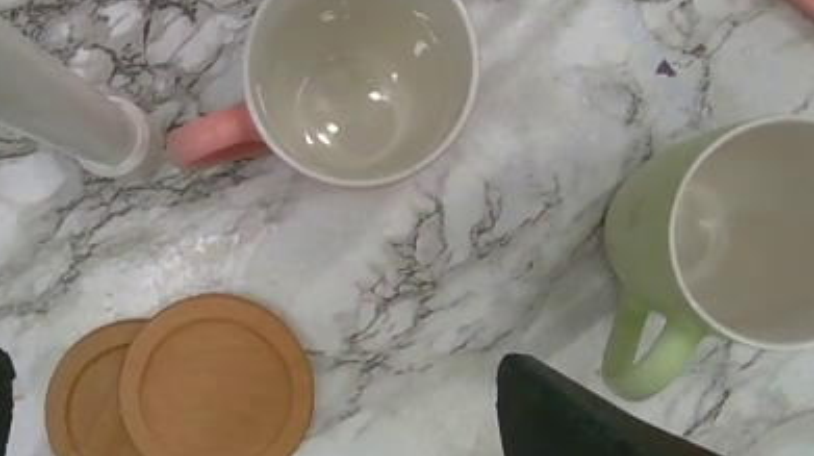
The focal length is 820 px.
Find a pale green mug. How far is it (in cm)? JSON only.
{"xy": [756, 234], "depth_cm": 34.9}
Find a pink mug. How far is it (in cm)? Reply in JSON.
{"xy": [359, 71], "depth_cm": 37.2}
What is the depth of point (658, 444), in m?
0.100
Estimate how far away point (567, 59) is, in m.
0.377
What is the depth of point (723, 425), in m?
0.380
